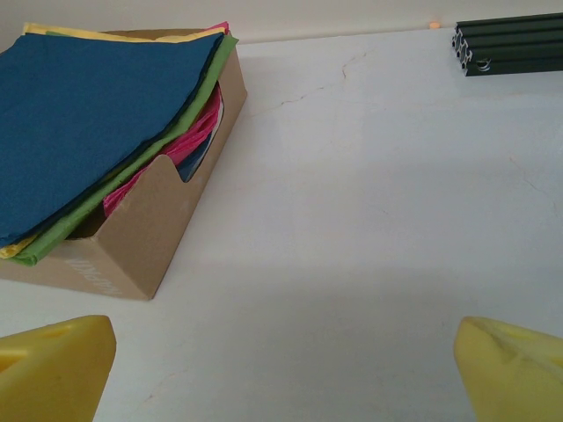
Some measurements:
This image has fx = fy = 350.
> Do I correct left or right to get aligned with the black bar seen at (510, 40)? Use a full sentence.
Horizontally, the black bar seen at (510, 40) is offset from the gripper to the right.
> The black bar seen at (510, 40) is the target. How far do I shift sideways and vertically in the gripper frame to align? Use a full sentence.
The in-plane displacement from the gripper axis to the black bar seen at (510, 40) amounts to 0.193 meters right and 0.071 meters up.
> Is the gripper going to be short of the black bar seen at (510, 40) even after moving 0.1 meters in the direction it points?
yes
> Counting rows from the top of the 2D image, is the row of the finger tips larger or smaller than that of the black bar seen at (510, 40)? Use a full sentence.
The row number is larger for the finger tips.
